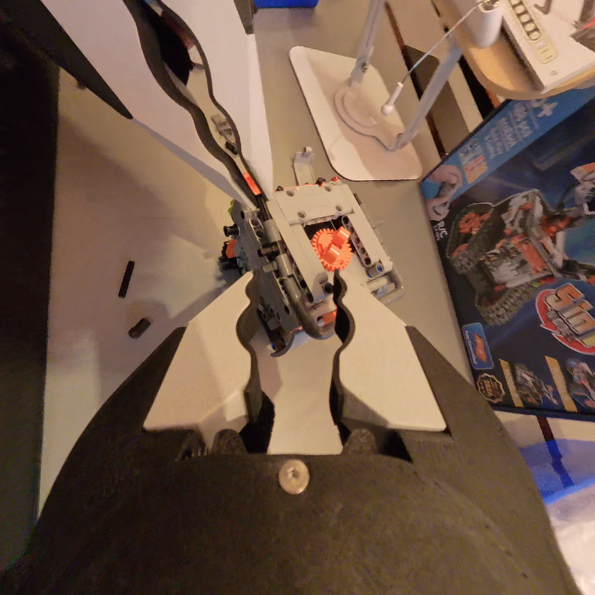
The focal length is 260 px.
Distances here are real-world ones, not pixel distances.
Please give distance of the point at (418, 24) from the point at (97, 7). No need to be exact. 29 inches
How far away does the point at (97, 7) sit from the point where this was shot? No need to be exact. 4 inches
Which is the more faraway one, the point at (72, 21) or the point at (35, 193)? the point at (35, 193)
How far into the scene is the point at (139, 467), counting from the camera? No need to be exact. 2 inches
am i right that the point at (403, 375) is further from camera than the point at (577, 379)
Yes or no? no
In this picture, how far from the camera is the point at (418, 24)? No need to be exact. 22 inches
How far apart are the point at (139, 467) and the point at (577, 379) in real space, point to point? No need to be exact. 13 inches
